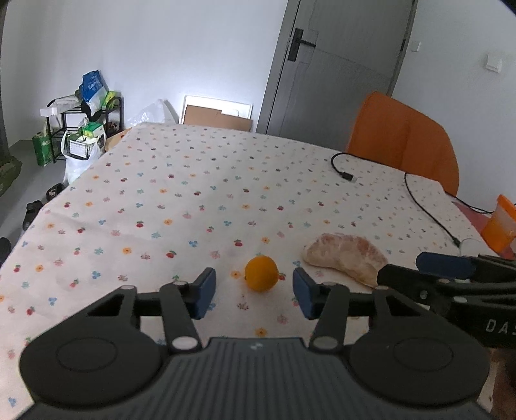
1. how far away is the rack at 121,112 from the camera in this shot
about 145.5 cm
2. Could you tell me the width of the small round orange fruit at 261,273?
about 2.5 cm
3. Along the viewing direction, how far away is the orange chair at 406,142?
about 65.2 cm
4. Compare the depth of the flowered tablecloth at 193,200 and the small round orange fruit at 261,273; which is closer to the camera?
the small round orange fruit
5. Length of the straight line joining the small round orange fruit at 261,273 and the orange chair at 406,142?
about 74.7 cm
